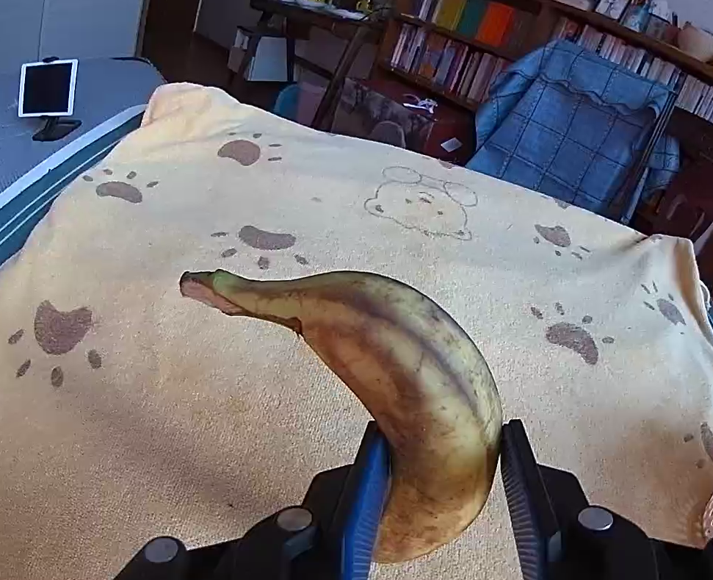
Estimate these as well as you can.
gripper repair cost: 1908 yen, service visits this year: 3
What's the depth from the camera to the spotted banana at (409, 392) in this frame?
The spotted banana at (409, 392) sits about 0.098 m away.
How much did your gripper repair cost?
The gripper repair cost 1908 yen.
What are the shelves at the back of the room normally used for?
They are normally used for storing and displaying books.
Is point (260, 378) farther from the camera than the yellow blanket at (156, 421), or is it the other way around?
The more distant is point (260, 378).
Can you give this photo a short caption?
Banana held over a paw-print blanket
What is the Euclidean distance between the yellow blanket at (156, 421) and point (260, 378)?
It comes to 0.062 m.
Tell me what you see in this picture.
My gripper is holding a browning banana above a pale yellow blanket with paw prints, with bookshelves and a blue cloth-draped chair in the background.
